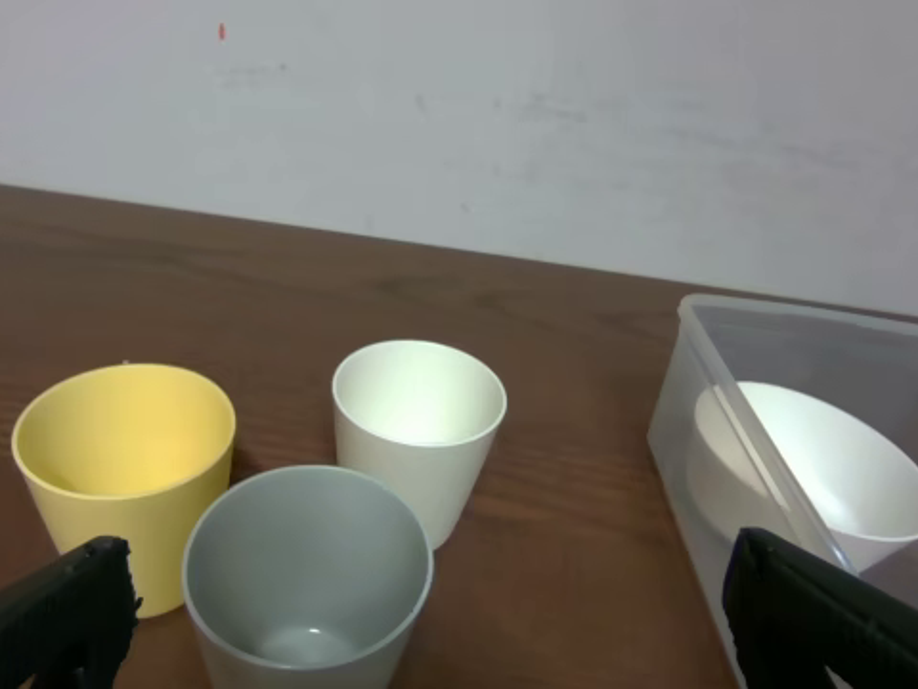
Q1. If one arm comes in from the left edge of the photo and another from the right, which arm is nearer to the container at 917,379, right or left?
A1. right

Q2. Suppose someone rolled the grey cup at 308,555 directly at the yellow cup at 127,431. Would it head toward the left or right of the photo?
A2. left

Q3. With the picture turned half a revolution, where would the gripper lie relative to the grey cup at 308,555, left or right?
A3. left

